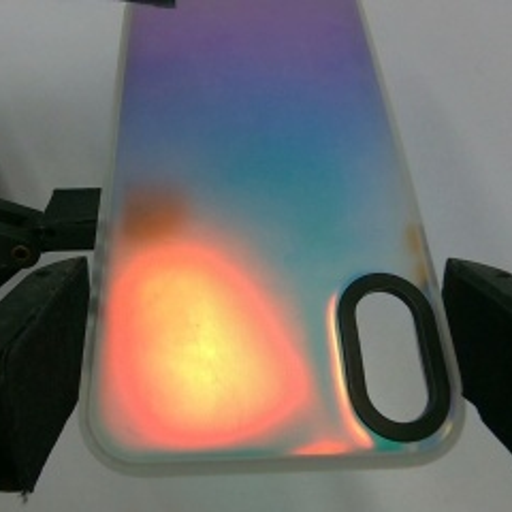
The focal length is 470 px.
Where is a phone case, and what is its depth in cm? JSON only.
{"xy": [259, 229], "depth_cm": 8.8}
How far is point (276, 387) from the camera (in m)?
0.078
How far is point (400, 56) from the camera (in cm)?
24.5
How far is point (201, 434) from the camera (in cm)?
7.7
